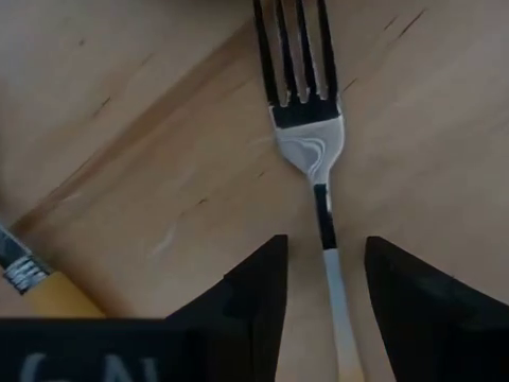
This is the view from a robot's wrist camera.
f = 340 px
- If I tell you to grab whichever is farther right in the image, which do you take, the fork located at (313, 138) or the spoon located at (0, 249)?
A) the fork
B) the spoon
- A
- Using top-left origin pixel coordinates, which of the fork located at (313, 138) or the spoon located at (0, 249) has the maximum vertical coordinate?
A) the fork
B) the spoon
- B
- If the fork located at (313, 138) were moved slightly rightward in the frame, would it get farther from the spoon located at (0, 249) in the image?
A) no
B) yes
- B
